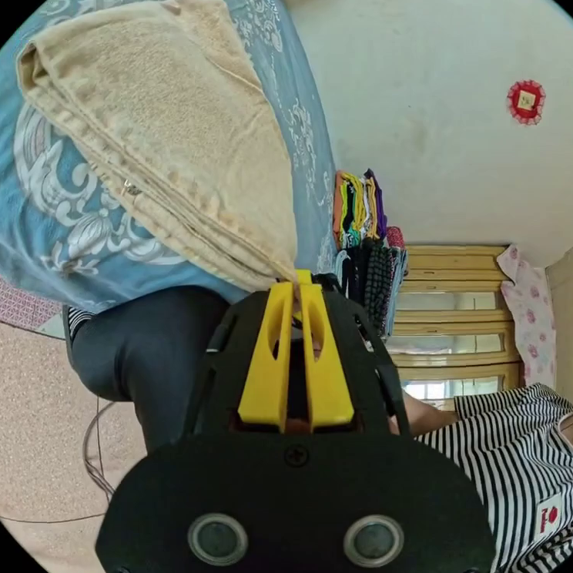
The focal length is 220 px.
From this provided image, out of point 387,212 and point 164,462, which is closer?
point 164,462

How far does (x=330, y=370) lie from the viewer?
74 millimetres

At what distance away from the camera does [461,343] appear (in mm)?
2003

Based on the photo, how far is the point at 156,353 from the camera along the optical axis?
0.234m

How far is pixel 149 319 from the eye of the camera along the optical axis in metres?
0.249

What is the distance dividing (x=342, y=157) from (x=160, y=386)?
174.0 cm

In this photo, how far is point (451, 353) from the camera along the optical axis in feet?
6.492

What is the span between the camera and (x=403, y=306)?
2.276 meters

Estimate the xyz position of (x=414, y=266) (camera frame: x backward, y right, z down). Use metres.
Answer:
(-2.301, 1.514, -0.253)

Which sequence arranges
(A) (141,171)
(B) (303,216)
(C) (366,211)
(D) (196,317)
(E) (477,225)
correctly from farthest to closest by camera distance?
(E) (477,225) → (C) (366,211) → (B) (303,216) → (D) (196,317) → (A) (141,171)

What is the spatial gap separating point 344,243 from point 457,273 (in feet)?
5.901

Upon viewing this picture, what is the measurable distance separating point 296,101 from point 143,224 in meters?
0.828

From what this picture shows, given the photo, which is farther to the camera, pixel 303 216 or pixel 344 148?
pixel 344 148

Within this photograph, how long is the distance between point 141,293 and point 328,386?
0.291m

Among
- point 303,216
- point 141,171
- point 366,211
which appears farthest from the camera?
point 366,211

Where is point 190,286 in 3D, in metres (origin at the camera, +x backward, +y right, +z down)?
(-0.278, -0.129, -0.001)

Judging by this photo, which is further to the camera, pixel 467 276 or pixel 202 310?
pixel 467 276

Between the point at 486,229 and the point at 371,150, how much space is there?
168.7 cm

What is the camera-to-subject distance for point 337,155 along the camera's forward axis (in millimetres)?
1437

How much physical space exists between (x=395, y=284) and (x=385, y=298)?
10.9cm

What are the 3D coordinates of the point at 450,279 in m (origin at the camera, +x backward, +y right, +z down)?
(-2.115, 1.915, -0.093)

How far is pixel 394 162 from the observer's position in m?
1.387

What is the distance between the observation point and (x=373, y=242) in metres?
1.202
